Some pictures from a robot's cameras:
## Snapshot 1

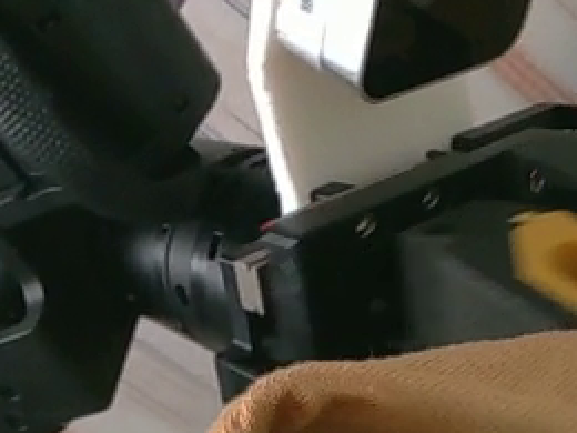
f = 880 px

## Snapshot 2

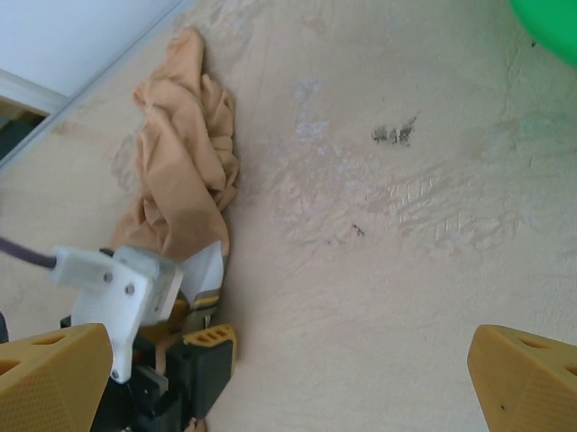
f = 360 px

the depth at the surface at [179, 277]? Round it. It's roughly 24 cm from the lens.
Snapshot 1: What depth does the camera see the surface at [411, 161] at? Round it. I'd say 18 cm.
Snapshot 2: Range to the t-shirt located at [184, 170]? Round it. Roughly 32 cm from the viewpoint.
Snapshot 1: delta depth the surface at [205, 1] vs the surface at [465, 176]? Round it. 56 cm more distance.
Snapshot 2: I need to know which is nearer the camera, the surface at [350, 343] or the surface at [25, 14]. The surface at [350, 343] is closer.
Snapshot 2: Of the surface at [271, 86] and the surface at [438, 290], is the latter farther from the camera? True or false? False
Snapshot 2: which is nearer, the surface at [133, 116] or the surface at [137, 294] The surface at [137, 294] is nearer.
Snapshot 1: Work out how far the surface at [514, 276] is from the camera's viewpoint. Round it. Looks like 13 cm.
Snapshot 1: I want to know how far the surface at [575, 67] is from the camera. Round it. The camera is 82 cm from the surface at [575, 67].
